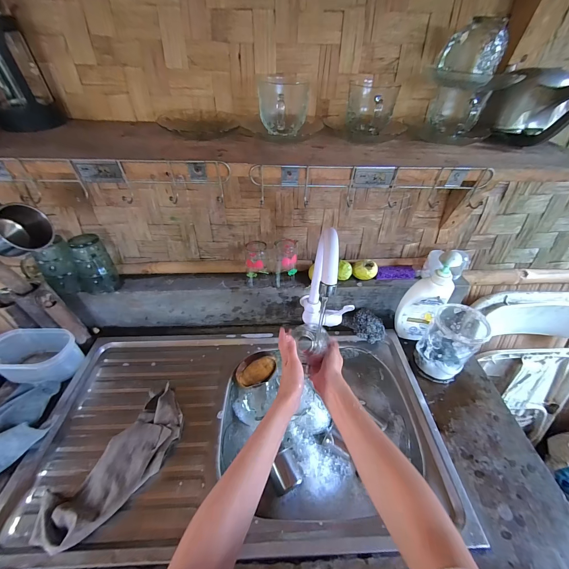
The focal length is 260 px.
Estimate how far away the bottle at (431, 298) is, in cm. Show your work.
Edges: (457, 250), (400, 338)
Actual size ~ 23.5 cm
Apparent size = sqrt((457 - 400)**2 + (338 - 250)**2) = 105 px
Depth = focal length * actual size / apparent size = 260 * 23.5 / 105 = 58.2 cm
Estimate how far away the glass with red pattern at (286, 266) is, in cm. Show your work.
Edges: (280, 239), (280, 286)
Actual size ~ 11.2 cm
Apparent size = 286 - 239 = 47 px
Depth = focal length * actual size / apparent size = 260 * 11.2 / 47 = 62.0 cm
